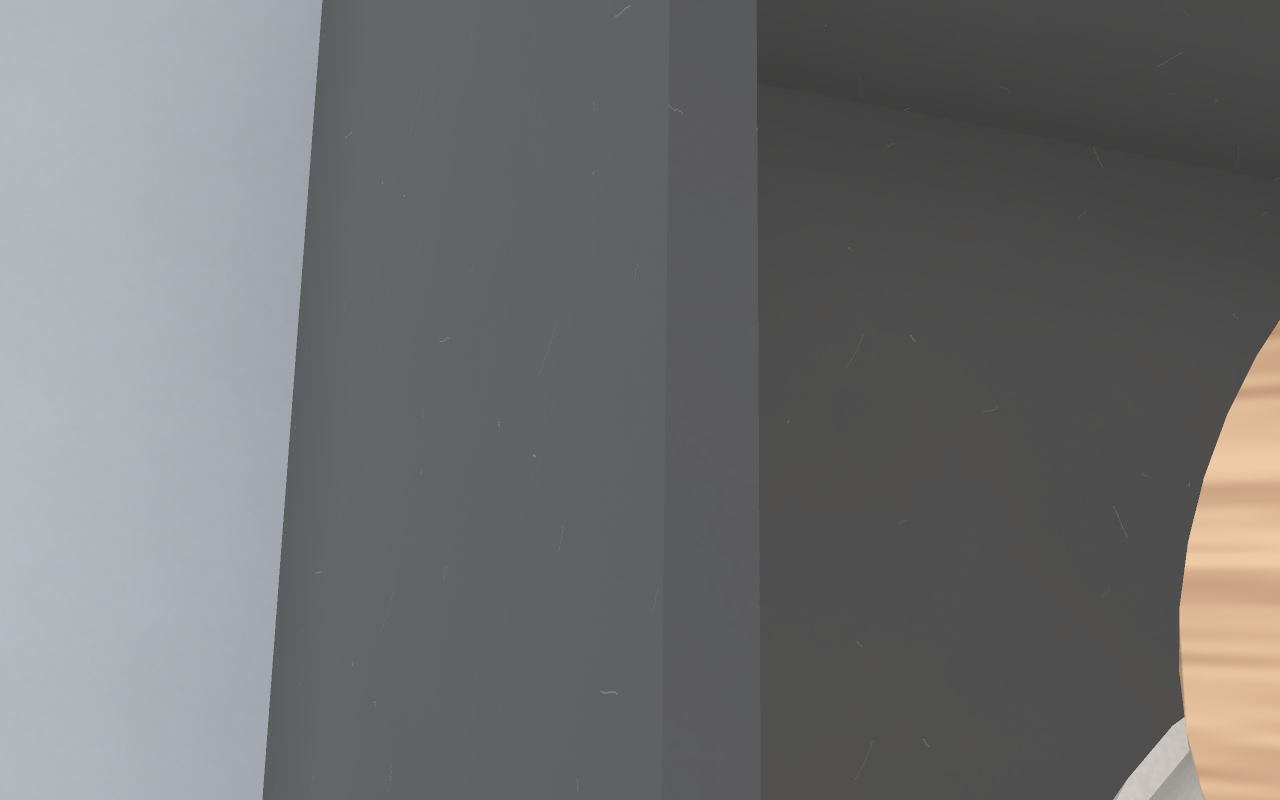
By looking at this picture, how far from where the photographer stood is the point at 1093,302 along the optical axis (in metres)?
0.457

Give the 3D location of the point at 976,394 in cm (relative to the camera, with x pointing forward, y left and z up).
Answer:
(44.3, -5.0, 0.1)

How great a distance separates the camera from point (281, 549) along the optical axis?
15.79 inches

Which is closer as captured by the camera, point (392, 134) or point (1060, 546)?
point (392, 134)

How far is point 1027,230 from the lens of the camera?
45.9 cm

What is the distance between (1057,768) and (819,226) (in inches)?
3.49

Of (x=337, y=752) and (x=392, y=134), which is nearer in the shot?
(x=337, y=752)

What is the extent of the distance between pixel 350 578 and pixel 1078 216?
16.2 centimetres

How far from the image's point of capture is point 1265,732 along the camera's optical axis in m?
0.258

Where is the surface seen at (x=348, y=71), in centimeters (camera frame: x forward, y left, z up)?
(40.8, 4.0, 4.5)

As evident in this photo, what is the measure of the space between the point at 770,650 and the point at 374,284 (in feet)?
0.285

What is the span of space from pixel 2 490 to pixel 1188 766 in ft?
0.535

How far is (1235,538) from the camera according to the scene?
269 millimetres

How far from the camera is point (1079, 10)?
0.438m

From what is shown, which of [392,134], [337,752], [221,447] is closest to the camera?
[337,752]

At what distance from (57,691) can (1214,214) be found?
0.199 metres

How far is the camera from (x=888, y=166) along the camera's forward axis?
0.457m

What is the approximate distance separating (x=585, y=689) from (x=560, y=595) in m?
0.014

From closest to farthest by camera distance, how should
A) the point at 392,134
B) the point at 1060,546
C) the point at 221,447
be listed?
the point at 392,134
the point at 221,447
the point at 1060,546

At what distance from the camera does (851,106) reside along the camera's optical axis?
460mm

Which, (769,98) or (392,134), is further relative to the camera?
(769,98)

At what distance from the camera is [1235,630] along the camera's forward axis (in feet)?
0.870

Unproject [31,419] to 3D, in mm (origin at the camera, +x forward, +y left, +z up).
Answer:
(399, 81, -3)
